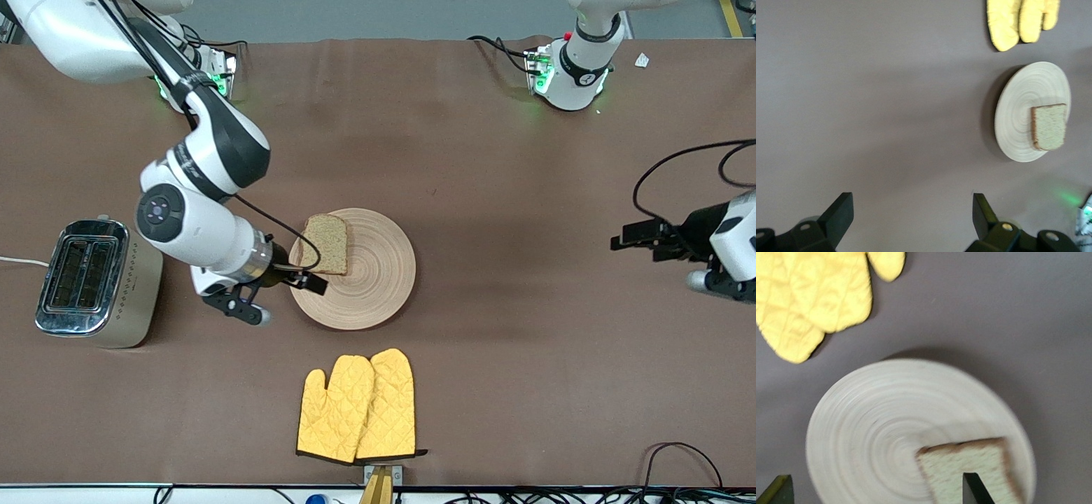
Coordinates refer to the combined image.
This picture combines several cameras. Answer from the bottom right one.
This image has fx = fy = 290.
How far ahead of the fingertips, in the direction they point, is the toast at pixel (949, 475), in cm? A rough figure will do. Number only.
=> 19
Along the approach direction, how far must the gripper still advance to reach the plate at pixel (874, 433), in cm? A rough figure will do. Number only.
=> 23
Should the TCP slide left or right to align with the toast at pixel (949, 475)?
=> right
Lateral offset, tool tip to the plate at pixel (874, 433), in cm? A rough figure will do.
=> 2 left
